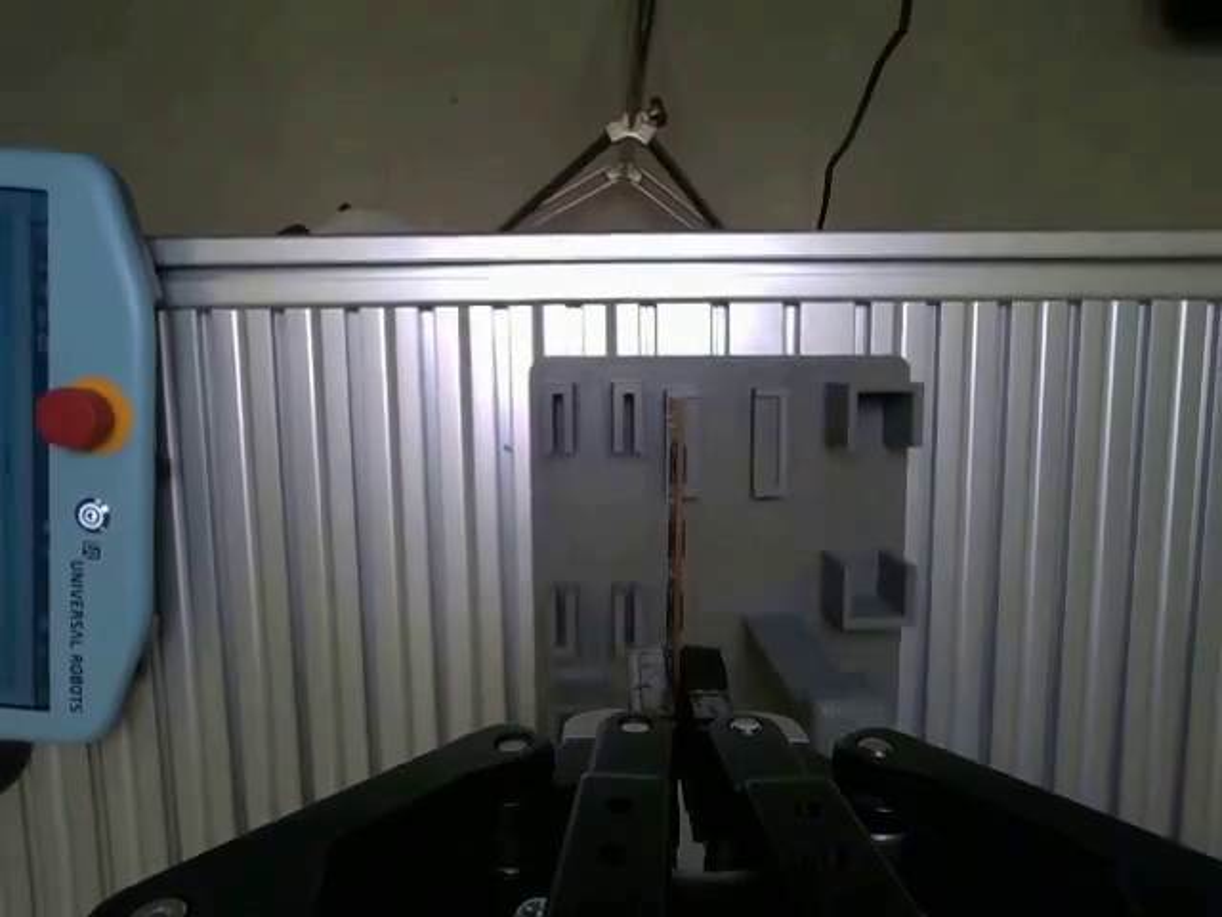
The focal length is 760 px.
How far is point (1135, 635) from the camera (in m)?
0.437
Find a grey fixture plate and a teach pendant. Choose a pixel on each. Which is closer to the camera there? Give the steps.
Grey fixture plate: at (736, 554), depth: about 41.7 cm
Teach pendant: at (58, 440), depth: about 34.7 cm
Comparison: 34.7 < 41.7
Closer: teach pendant
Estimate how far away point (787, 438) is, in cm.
40.9
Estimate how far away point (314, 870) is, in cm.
8.3
